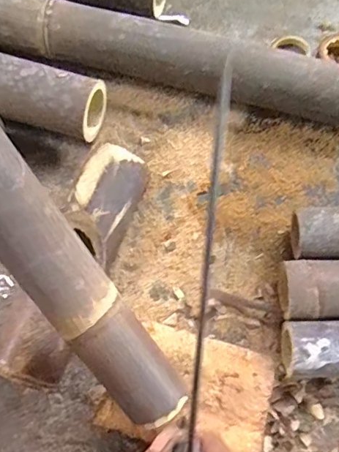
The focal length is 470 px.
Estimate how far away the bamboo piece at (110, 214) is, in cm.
57.2
